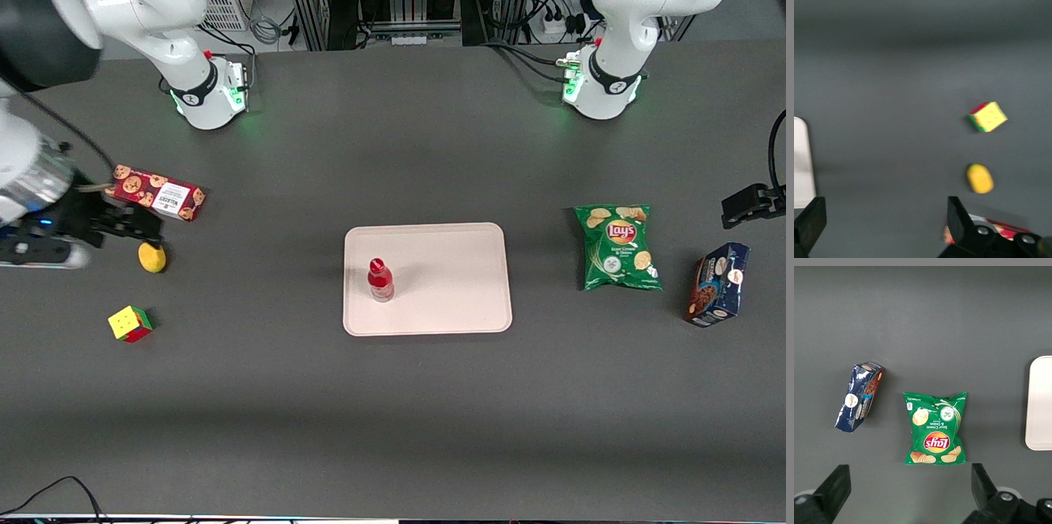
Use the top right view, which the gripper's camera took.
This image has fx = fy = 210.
### What is the forward (approach-axis) distance from the jaw tips to the colour cube @ x=987, y=116, in cm? Leave out the unit.
36.8

### does the gripper need to shift right to line up with the colour cube @ x=987, y=116
Yes.

### Check the wrist cam and decide if the hand goes up or down to aim at the colour cube @ x=987, y=116.
up

